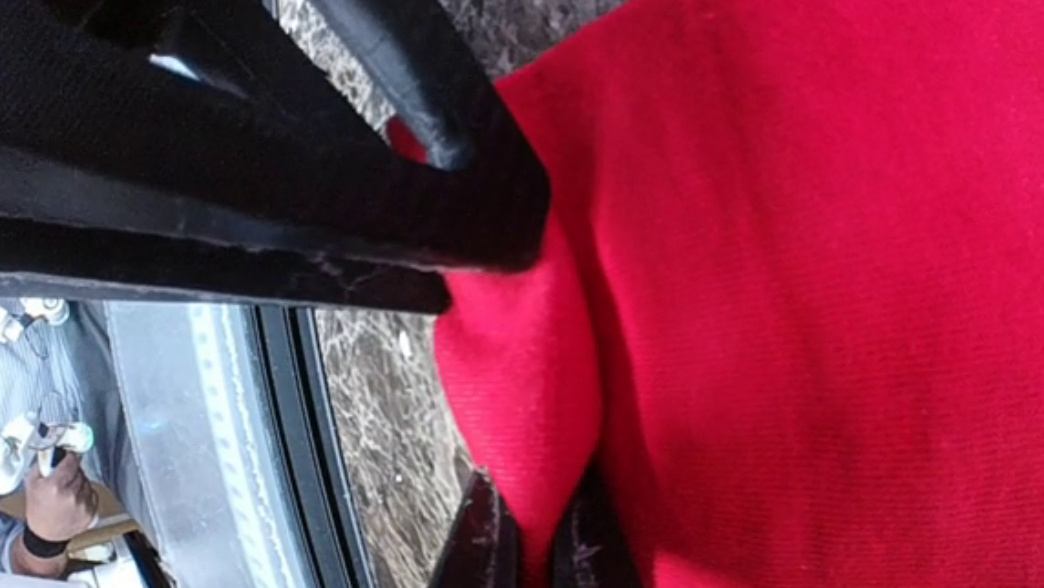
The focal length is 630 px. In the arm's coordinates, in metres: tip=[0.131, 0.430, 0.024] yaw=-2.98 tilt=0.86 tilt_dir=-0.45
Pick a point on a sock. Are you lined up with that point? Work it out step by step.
Sock: at (840, 276)
Going straight down, the gripper lands at: (547, 495)
Gap right in the image ≈ 0.036 m
Gap up in the image ≈ 0.034 m
Image right, in the arm's axes = (cos(yaw), sin(yaw)) = (cos(-2.98), sin(-2.98)) = (-0.987, -0.161)
Image up, in the arm's axes = (-sin(yaw), cos(yaw)) = (0.161, -0.987)
Move = gap right × image right + gap up × image up = 0.036 × (-0.987, -0.161) + 0.034 × (0.161, -0.987) = (-0.030, -0.039) m
Target = tip + move = (0.131, 0.430) + (-0.030, -0.039) = (0.101, 0.391) m
Distance to move = √((-0.030)² + (-0.039)²) = 0.049 m
Lined up (within 0.02 m)? 0.049 ≥ 0.02, so no
